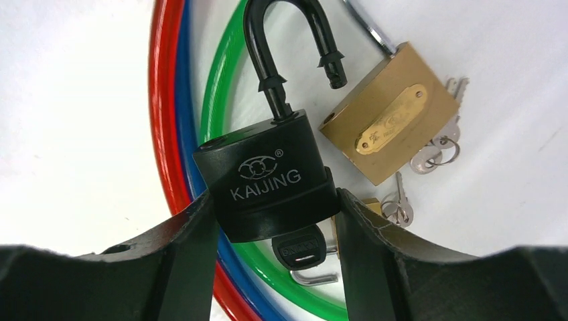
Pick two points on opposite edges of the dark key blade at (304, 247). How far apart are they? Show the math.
Real size ≈ 2.5 cm
Endpoints: (277, 257), (325, 241)
Size in the image = √((325 − 277)² + (257 − 241)²) = 51 px
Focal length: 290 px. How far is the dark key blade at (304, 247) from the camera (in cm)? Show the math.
Distance from the camera = focal length × real size / size in the image = 290 × 2.5 / 51 = 14.2 cm
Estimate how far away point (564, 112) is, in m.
0.185
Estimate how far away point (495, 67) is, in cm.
17.3
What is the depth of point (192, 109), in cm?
16.4
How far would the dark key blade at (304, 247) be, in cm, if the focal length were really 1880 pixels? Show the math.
Distance from the camera = focal length × real size / size in the image = 1880 × 2.5 / 51 = 92.2 cm
